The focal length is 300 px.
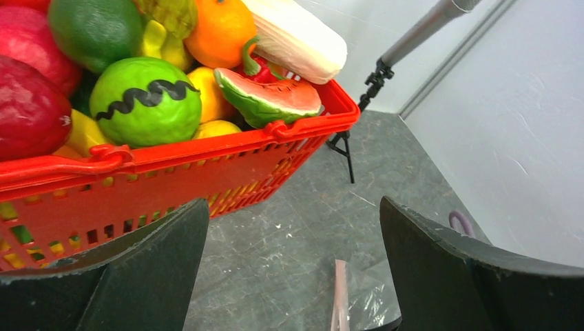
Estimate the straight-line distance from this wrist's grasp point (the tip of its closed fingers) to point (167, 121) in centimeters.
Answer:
13.1

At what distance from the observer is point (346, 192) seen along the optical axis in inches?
25.57

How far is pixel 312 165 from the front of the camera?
65.5 cm

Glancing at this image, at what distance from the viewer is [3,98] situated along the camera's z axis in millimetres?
163

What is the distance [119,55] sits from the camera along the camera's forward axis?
0.235 metres

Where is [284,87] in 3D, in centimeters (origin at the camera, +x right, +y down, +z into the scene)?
(-1.4, -9.0, 34.0)

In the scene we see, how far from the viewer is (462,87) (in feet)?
2.890

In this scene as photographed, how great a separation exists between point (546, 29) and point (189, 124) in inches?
34.94

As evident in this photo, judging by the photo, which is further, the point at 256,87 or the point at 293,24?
the point at 293,24

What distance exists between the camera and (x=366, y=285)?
20.46 inches

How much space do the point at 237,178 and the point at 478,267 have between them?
0.319m

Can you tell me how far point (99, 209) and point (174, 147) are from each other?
0.324 feet

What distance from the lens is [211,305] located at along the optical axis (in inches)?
15.44

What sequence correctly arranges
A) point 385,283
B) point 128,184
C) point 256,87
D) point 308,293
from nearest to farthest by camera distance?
point 128,184, point 256,87, point 308,293, point 385,283

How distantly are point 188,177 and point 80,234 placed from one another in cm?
11.4

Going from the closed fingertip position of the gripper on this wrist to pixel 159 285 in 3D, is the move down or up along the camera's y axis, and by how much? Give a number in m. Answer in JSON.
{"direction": "down", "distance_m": 0.020}

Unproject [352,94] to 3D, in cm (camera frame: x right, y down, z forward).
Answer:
(16.9, -21.5, 89.4)

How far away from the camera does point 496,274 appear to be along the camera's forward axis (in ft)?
0.205

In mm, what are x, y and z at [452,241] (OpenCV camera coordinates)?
(47, 23, 89)

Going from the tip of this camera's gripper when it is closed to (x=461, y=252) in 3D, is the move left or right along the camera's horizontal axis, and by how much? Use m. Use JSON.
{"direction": "right", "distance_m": 0.046}

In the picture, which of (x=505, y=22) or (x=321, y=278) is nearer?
(x=321, y=278)

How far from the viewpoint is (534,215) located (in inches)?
28.69

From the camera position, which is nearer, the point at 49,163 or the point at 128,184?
the point at 49,163

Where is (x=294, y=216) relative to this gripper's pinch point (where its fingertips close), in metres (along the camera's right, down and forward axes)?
(-0.002, 0.073, 0.395)

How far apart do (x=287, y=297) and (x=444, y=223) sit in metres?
0.488

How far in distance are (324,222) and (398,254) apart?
1.485 ft

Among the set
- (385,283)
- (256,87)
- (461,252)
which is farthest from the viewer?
(385,283)
